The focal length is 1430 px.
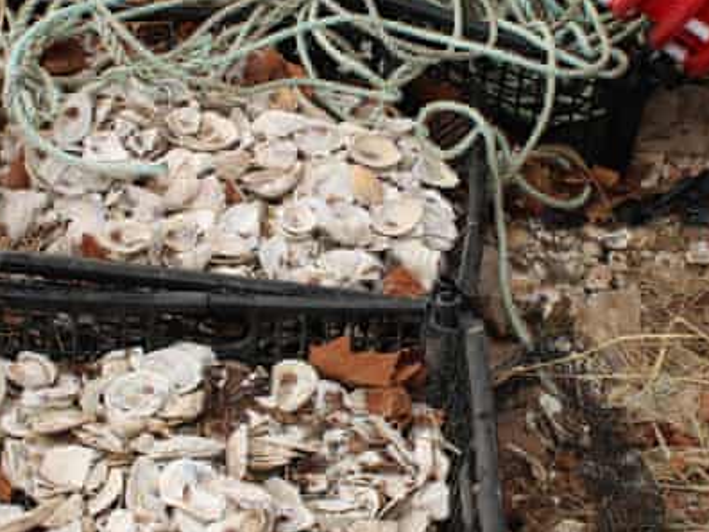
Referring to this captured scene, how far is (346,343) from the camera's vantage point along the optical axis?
2.35 m

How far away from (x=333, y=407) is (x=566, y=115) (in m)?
1.01

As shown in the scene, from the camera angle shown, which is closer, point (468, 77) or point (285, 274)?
point (285, 274)

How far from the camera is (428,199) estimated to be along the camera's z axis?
2.69 meters

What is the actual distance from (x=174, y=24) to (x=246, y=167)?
0.58 meters

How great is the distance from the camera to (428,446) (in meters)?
2.28

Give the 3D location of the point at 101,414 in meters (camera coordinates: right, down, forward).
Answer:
(-0.40, 0.24, 2.29)

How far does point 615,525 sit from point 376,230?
26.5 inches

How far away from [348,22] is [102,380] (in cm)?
97

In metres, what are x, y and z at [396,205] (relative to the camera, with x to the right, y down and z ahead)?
(0.08, -0.11, 2.63)

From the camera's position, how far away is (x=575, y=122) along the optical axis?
3.05m

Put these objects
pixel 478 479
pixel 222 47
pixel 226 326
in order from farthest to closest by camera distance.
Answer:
pixel 222 47
pixel 226 326
pixel 478 479

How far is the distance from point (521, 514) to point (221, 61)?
1.05 meters

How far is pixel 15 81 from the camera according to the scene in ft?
8.80

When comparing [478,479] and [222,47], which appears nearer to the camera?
[478,479]

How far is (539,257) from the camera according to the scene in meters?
2.98

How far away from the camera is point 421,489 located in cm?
223

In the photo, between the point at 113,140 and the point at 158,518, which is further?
the point at 113,140

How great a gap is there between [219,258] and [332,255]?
0.20 metres

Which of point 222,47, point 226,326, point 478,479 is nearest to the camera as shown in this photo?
point 478,479

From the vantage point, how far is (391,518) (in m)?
2.20

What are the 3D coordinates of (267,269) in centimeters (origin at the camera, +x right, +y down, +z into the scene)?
(-15, 1, 250)

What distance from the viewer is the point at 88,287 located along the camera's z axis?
246 cm
